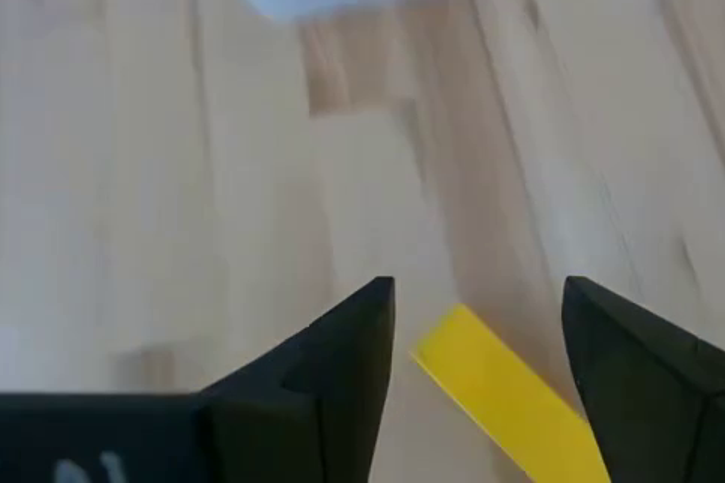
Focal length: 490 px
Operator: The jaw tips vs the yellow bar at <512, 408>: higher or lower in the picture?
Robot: higher
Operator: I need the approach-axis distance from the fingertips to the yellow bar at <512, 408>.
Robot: 3 centimetres
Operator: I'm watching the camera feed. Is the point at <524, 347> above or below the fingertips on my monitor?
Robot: below
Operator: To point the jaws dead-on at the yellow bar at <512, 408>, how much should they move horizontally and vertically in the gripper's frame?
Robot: right: 1 centimetre / down: 6 centimetres
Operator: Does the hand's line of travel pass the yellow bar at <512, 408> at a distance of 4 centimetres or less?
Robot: nope
